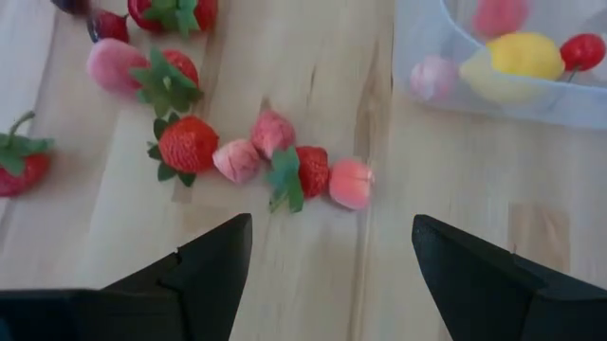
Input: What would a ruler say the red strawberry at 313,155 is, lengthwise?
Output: 28 millimeters
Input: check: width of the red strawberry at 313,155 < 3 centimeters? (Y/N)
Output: Y
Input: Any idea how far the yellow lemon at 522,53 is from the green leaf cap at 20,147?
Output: 291 millimeters
